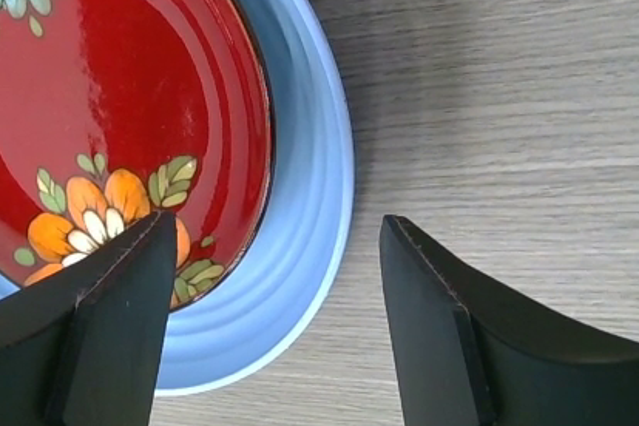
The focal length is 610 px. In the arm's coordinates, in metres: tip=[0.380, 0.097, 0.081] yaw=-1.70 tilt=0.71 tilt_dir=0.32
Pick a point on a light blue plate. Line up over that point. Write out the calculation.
Light blue plate: at (230, 334)
Where the gripper would land: (327, 176)
Error right in the image ≈ -0.038 m
Error up in the image ≈ -0.069 m
Image right, in the arm's axes = (cos(yaw), sin(yaw)) = (cos(-1.70), sin(-1.70)) = (-0.129, -0.992)
Image up, in the arm's axes = (-sin(yaw), cos(yaw)) = (0.992, -0.129)
Move = error right · image right + error up · image up = -0.038 · (-0.129, -0.992) + (-0.069) · (0.992, -0.129) = (-0.064, 0.047) m
Goal = tip + move = (0.380, 0.097) + (-0.064, 0.047) = (0.316, 0.144) m
Distance to move = √((-0.064)² + 0.047²) = 0.079 m
Lined up already (within 0.02 m)? 0.079 ≥ 0.02, so no
